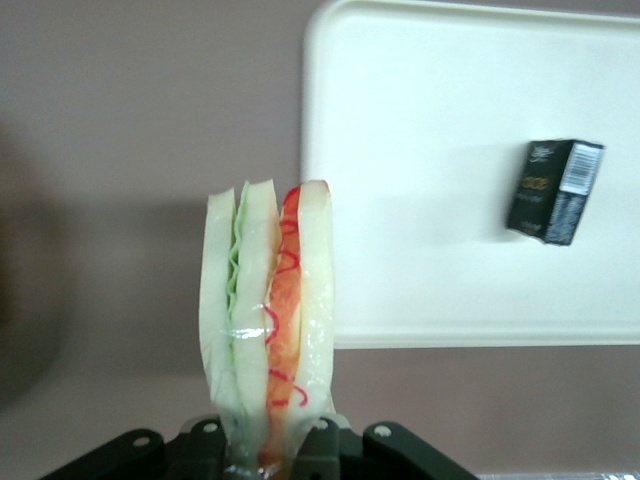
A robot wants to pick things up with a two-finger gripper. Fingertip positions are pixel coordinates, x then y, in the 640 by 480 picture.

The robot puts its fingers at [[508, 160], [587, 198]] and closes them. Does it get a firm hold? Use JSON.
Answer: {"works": true}

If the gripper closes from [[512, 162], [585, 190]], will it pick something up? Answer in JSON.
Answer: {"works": true}

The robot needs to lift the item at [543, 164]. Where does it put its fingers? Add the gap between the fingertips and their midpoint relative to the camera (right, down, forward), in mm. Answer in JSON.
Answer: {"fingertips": [[527, 245], [560, 133]], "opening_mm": 87, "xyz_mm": [171, -42, 298]}

